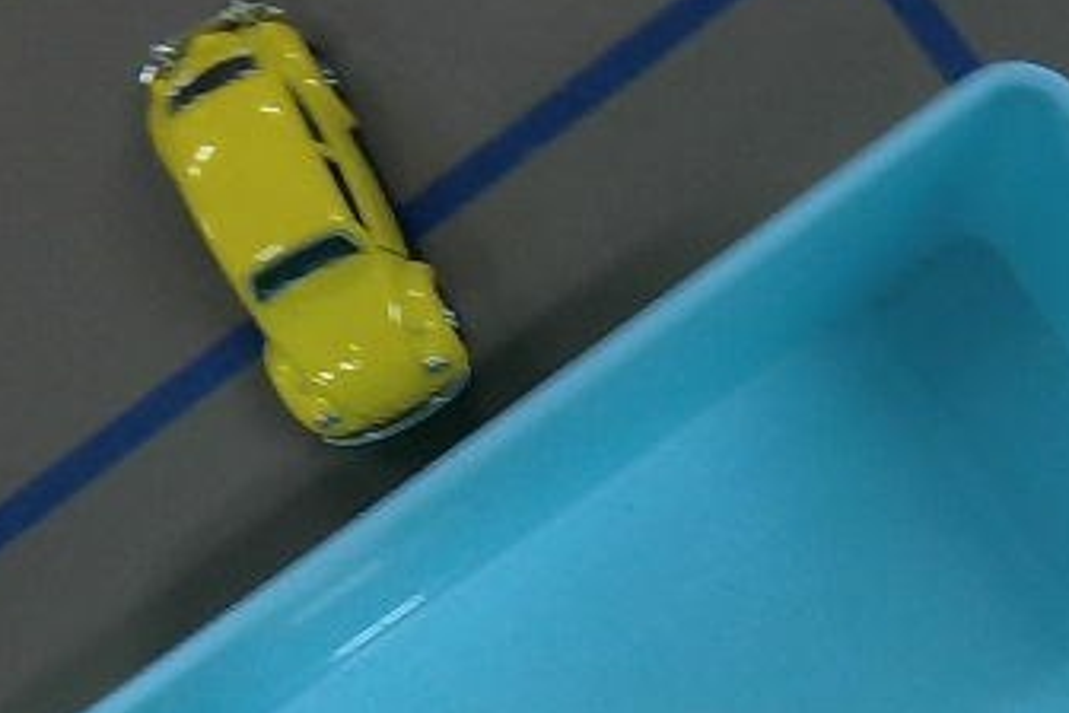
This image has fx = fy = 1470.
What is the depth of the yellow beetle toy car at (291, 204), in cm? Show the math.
Physical size ≈ 11.4 cm
Edges: (202, 26), (402, 427)
Size in pixels = √((402 - 202)² + (427 - 26)²) = 448 px
Depth = focal length × physical size / size in pixels = 1470 × 11.4 / 448 = 37.4 cm
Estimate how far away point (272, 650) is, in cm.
32.8
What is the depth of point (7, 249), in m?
0.402
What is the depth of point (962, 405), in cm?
38.0
